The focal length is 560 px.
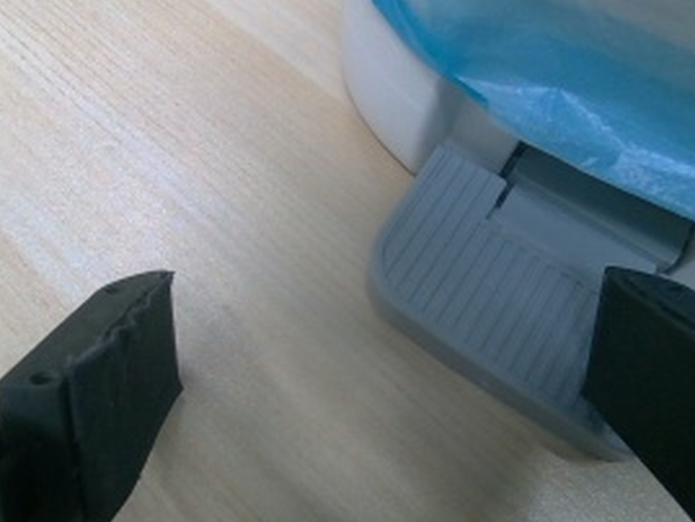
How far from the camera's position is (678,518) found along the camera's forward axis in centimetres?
10.7

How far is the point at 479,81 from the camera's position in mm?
97

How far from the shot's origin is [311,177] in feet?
0.44

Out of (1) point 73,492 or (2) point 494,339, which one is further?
(2) point 494,339

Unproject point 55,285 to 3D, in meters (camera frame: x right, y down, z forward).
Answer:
(-0.059, 0.005, 0.111)

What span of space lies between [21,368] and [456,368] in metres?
0.08

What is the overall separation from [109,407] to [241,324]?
48 mm

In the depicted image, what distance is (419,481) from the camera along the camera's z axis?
10.5cm

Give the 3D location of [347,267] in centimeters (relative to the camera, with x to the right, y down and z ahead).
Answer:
(0.0, 0.1, 12.4)

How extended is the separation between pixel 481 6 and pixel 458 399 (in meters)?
0.07

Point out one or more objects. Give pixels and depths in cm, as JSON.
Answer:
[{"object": "white bin", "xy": [404, 107], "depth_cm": 12.1}, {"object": "blue-tinted plastic liner", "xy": [636, 94], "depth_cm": 8.6}, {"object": "light wood desk", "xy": [16, 146], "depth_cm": 12.6}]

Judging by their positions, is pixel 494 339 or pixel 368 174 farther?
pixel 368 174

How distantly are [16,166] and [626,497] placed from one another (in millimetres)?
145

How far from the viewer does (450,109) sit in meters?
0.11

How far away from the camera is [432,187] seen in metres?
0.12

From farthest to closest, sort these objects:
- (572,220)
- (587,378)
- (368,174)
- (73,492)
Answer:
1. (368,174)
2. (572,220)
3. (587,378)
4. (73,492)

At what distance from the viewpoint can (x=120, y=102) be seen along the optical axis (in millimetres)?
136

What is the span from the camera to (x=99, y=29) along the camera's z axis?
14.7 cm
